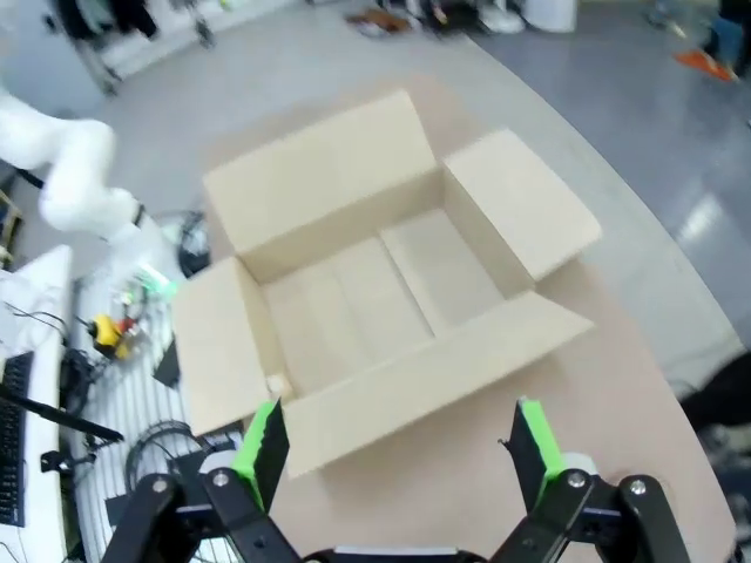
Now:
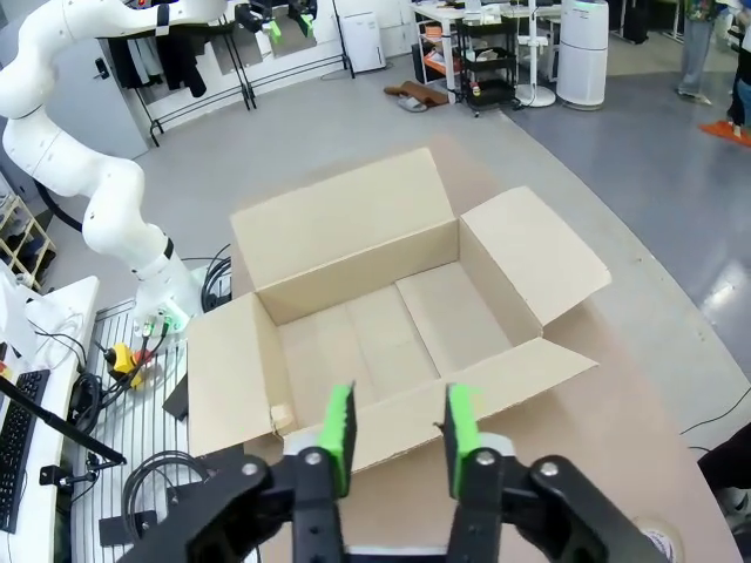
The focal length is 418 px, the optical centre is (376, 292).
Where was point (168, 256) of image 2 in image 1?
[138, 224]
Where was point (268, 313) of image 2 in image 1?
[250, 275]
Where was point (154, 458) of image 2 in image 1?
[150, 430]
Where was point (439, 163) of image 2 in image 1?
[414, 102]
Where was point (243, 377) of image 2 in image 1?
[236, 349]
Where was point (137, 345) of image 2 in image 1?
[119, 313]
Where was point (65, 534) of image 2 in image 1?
[72, 516]
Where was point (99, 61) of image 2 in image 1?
[46, 16]
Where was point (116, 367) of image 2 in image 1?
[101, 340]
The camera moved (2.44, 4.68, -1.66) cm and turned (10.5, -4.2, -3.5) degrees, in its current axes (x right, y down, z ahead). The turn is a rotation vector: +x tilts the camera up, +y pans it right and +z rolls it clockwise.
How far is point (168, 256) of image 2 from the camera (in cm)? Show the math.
In image 1: (138, 224)
Lens distortion: too large to triangulate
Depth by eye ≈ 84.0 cm
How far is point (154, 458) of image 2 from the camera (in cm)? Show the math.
In image 1: (150, 430)
Lens distortion: too large to triangulate
Depth by eye ≈ 72.5 cm
